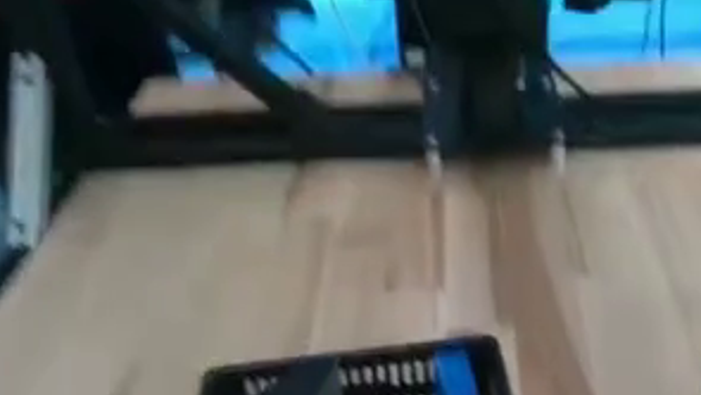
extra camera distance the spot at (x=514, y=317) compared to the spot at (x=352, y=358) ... 87 mm
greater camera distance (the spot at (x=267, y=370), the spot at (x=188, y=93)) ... the spot at (x=188, y=93)
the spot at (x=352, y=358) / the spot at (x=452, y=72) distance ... 373 mm
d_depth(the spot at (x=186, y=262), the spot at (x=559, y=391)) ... 152 mm
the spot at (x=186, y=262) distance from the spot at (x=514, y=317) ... 243 mm
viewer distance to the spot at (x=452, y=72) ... 700 mm
